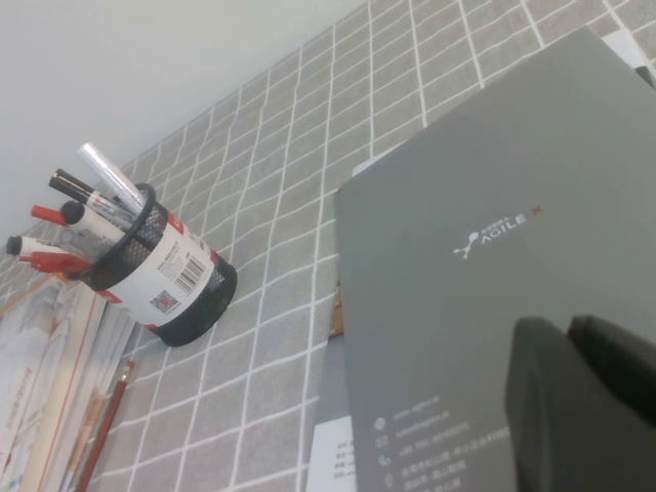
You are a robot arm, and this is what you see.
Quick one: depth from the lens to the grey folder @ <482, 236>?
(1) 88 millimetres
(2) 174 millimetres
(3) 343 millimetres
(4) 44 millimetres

(3) 343 millimetres

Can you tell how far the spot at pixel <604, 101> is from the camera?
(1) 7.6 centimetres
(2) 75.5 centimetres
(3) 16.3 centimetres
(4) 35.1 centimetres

(4) 35.1 centimetres

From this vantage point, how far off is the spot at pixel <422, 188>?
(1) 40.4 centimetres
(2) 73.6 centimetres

(1) 40.4 centimetres

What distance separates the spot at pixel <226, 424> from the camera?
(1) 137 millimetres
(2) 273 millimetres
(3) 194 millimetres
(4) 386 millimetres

(4) 386 millimetres

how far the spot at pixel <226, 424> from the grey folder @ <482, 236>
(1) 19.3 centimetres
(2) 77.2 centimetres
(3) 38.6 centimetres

(1) 19.3 centimetres

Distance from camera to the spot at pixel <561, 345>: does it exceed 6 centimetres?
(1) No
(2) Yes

(2) Yes

